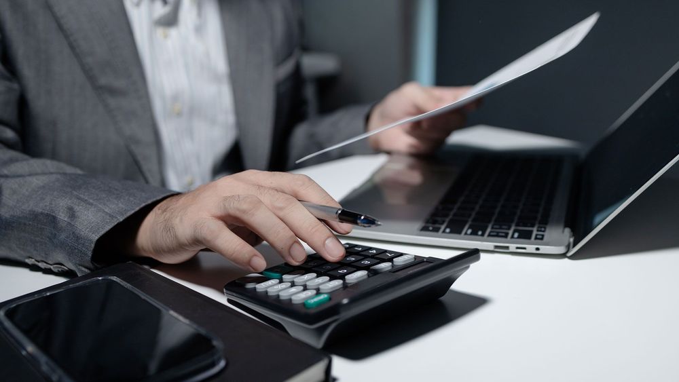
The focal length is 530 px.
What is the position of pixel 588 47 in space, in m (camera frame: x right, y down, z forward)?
(0.55, -0.31, 1.17)

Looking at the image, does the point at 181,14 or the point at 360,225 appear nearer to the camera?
the point at 360,225

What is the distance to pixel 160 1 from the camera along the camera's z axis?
90 centimetres

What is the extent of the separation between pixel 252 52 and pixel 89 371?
82 centimetres

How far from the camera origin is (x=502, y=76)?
566 mm

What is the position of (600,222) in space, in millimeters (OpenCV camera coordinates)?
(217, 26, 444)

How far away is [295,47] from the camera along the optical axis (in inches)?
45.3

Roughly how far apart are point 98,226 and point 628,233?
51cm

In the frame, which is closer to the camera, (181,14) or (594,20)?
(594,20)

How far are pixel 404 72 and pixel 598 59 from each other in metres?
0.80

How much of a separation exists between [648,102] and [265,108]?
0.63m

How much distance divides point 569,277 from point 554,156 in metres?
0.45

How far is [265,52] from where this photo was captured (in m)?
1.02

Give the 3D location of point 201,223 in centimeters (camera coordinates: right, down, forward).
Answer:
(-11, 3, 42)

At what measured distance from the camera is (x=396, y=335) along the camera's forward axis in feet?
1.16

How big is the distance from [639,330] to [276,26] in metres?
0.89

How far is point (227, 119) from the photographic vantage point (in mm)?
998

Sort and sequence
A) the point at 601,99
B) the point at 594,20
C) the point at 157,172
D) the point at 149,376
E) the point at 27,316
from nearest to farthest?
the point at 149,376 < the point at 27,316 < the point at 594,20 < the point at 157,172 < the point at 601,99

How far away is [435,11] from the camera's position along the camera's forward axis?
1.65 m

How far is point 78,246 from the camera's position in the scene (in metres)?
0.46

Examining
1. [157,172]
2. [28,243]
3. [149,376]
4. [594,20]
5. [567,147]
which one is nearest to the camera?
[149,376]

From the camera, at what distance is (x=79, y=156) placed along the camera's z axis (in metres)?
0.81
